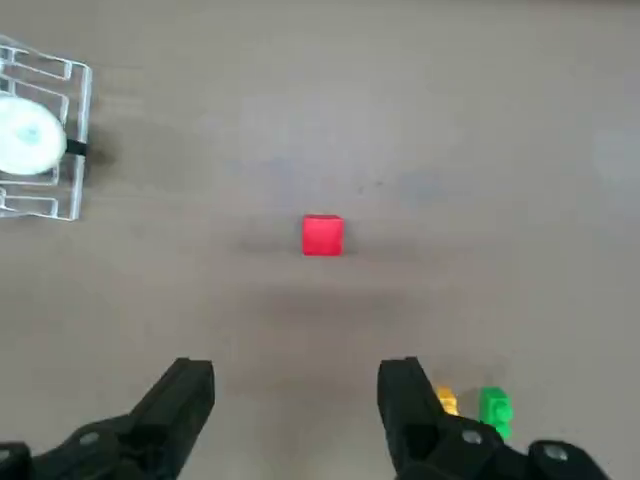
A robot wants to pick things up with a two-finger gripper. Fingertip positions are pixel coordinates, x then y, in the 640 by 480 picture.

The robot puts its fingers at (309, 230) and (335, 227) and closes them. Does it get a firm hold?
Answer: No

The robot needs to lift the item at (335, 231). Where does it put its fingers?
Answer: [[295, 233], [348, 233]]

